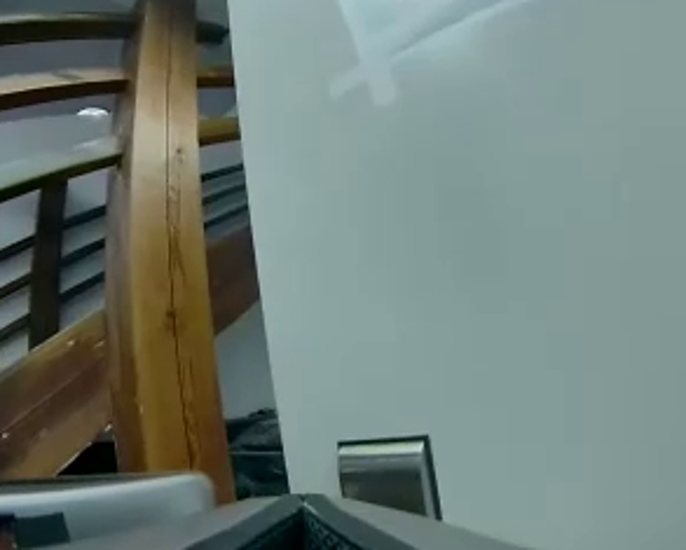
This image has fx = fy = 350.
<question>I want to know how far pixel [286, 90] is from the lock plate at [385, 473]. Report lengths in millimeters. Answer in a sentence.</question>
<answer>The distance is about 363 millimetres.</answer>
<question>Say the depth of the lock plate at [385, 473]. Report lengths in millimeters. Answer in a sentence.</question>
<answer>I'd say 226 millimetres.</answer>
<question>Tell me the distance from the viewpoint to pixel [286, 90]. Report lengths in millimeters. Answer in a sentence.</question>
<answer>I'd say 347 millimetres.</answer>
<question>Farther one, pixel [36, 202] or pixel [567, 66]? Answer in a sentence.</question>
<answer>I think pixel [36, 202].</answer>
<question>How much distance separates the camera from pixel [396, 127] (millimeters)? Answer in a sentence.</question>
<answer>I'd estimate 273 millimetres.</answer>
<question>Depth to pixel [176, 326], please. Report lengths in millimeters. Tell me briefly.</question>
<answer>557 millimetres from the camera.</answer>
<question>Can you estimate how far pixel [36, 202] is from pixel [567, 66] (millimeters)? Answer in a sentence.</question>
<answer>It's about 2730 millimetres.</answer>
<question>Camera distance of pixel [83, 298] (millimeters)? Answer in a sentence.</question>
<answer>It's roughly 1889 millimetres from the lens.</answer>
